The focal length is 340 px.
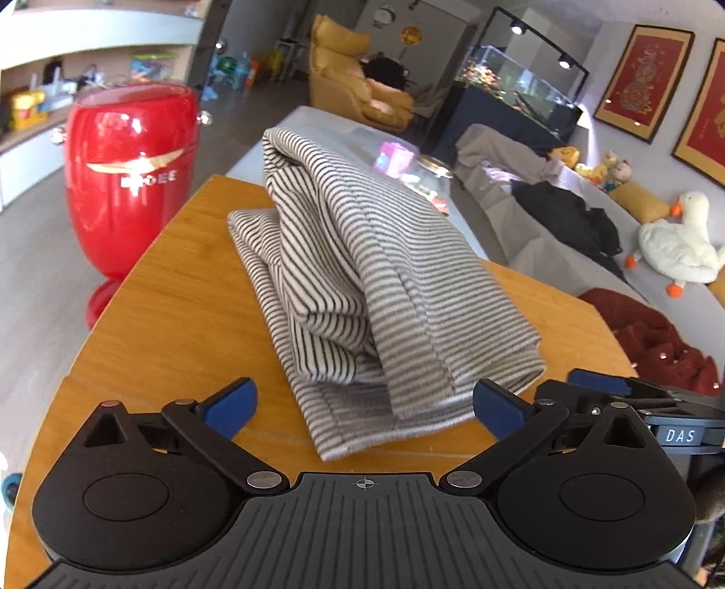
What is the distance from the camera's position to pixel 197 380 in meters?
0.15

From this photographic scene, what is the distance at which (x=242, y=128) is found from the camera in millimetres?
2124

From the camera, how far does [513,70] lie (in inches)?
73.44

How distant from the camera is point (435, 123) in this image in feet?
7.67

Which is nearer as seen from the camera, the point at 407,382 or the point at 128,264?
the point at 407,382

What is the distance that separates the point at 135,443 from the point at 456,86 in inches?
107.03

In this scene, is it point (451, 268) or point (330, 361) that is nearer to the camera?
point (330, 361)

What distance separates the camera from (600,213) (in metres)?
1.16

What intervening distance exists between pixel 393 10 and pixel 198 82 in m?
4.12

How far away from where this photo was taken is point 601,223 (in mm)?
1141

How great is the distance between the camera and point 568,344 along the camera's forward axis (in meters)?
0.34

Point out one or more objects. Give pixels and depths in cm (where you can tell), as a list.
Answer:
- plush goose (675, 245)
- red blanket (657, 340)
- grey sofa (535, 240): 119.9 cm
- round wooden table (172, 290): 18.7 cm
- large red vase-shaped stand (129, 181): 39.3 cm
- black-and-white striped garment (363, 290): 15.2 cm

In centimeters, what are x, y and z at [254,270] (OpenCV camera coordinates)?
(-7.2, -2.0, 21.7)

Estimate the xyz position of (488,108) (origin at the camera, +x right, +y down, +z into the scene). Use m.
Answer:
(0.879, -1.348, 1.993)

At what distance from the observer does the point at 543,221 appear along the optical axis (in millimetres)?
1273

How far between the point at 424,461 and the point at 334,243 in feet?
0.40

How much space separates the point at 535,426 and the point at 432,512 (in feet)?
0.15

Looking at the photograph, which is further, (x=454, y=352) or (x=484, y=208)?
(x=484, y=208)
